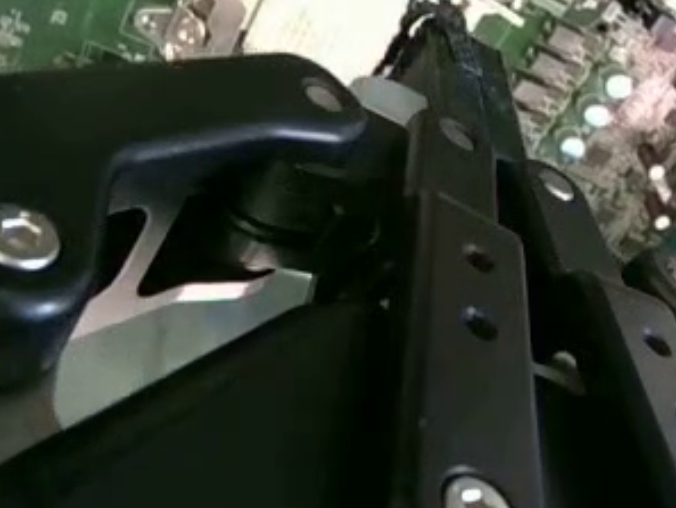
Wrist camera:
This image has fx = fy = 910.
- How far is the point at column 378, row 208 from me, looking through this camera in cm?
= 11.4
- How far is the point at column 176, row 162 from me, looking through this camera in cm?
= 9.7
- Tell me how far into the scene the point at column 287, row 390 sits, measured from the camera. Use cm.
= 8.0
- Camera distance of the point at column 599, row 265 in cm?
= 11.4
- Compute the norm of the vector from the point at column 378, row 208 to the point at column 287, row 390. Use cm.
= 3.9
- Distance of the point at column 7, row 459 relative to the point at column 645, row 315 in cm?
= 6.6
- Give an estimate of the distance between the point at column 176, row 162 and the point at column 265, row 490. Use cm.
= 4.0
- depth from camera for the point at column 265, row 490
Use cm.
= 7.1
